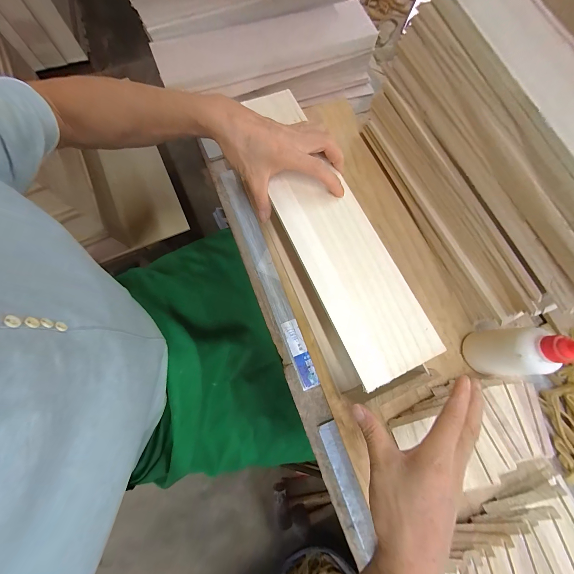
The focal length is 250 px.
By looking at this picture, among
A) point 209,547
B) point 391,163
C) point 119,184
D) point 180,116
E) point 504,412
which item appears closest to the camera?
point 180,116

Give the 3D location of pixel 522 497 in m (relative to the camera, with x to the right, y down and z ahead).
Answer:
(0.300, 0.268, 0.316)

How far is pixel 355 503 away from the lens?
0.328m

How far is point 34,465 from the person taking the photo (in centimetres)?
14.9

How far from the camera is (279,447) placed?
43.3cm

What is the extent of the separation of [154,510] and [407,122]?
1294 millimetres

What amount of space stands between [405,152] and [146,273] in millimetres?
477

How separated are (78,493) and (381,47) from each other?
0.857 metres

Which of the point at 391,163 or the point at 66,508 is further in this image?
the point at 391,163

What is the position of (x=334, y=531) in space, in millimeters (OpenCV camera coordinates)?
(161, 830, 844)

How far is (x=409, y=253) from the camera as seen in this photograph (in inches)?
16.79

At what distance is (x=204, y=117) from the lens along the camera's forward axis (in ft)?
0.842

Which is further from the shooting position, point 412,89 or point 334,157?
point 412,89

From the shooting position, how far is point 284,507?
841 millimetres

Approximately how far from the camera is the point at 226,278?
1.716 feet

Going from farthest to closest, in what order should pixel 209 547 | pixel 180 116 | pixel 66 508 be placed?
pixel 209 547, pixel 180 116, pixel 66 508

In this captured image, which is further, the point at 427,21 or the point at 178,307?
the point at 178,307

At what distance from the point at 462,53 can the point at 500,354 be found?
0.347 metres

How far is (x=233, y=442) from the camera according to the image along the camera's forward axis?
0.406 m

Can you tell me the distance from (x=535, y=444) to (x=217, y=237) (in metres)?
0.613

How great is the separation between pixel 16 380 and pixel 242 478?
40.13 inches

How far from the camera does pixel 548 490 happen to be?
0.311 meters

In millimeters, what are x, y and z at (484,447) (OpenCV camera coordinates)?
(245, 199, 309)
